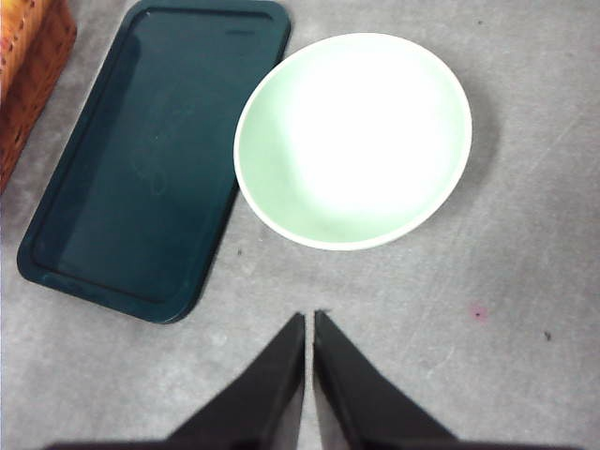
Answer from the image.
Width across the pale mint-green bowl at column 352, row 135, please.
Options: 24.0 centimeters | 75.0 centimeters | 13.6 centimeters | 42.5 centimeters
13.6 centimeters
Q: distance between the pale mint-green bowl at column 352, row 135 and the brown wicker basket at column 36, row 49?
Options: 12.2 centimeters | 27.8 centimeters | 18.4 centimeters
27.8 centimeters
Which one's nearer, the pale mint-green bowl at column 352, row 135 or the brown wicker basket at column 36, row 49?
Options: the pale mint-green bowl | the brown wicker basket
the pale mint-green bowl
